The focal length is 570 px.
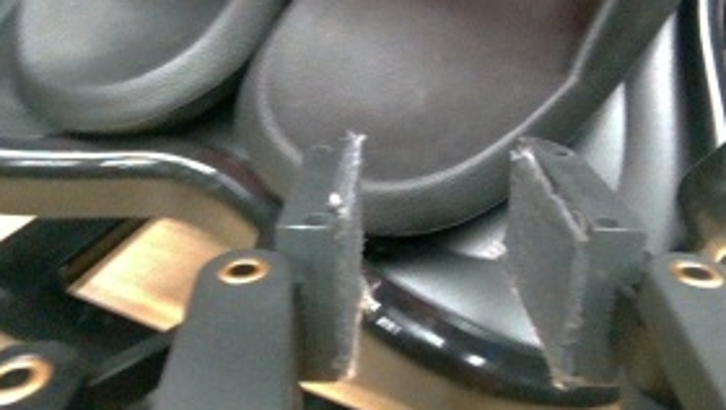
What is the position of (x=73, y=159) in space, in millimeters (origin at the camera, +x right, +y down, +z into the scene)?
(-81, -13, 161)

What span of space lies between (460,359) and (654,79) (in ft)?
0.35

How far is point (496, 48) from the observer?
15.1cm

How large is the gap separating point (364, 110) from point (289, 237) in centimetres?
7.8

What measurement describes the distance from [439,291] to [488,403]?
0.084 ft

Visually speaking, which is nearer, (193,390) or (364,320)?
(193,390)

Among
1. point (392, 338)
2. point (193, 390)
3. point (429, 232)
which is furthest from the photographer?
point (429, 232)

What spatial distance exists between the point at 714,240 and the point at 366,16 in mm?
105

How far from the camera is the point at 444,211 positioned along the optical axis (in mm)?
140

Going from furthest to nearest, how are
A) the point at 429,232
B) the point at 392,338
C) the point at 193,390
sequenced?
the point at 429,232
the point at 392,338
the point at 193,390

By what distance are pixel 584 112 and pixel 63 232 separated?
245 millimetres

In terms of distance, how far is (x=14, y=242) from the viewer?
0.27 m

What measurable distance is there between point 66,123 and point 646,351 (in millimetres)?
154

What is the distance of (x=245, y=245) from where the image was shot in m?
0.15

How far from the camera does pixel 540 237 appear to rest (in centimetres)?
8.7

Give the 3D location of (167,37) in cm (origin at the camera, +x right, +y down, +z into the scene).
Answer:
(-5.6, -4.8, 16.1)

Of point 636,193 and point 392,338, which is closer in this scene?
point 392,338

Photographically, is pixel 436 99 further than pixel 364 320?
Yes

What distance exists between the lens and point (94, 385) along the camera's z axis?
6.4 cm

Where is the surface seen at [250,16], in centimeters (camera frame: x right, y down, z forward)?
(-3.2, -5.4, 16.0)

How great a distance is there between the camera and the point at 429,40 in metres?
0.15

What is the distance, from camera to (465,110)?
0.14 m

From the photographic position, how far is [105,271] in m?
0.28
